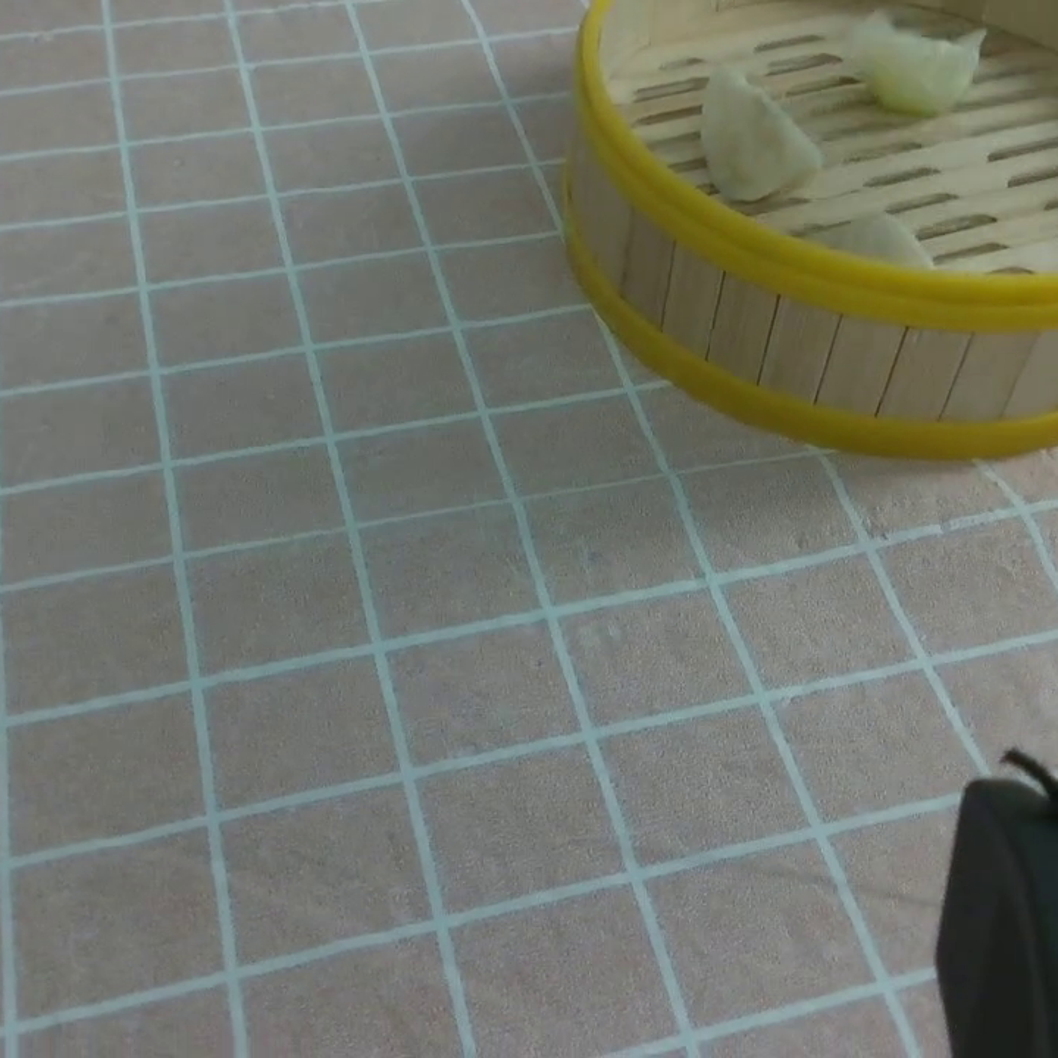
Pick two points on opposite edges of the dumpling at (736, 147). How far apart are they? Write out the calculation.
Physical size ≈ 3.0 cm
Edges: (709, 173), (781, 106)
Size in pixels = sqrt((781 - 709)^2 + (173 - 106)^2) = 98 px
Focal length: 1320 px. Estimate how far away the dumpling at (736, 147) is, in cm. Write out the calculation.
Depth = focal length * physical size / size in pixels = 1320 * 3.0 / 98 = 40.4 cm
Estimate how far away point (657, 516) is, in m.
0.388
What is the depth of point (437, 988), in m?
0.300
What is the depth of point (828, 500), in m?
0.395
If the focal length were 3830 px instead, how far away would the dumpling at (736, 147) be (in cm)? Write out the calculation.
Depth = focal length * physical size / size in pixels = 3830 * 3.0 / 98 = 117.2 cm
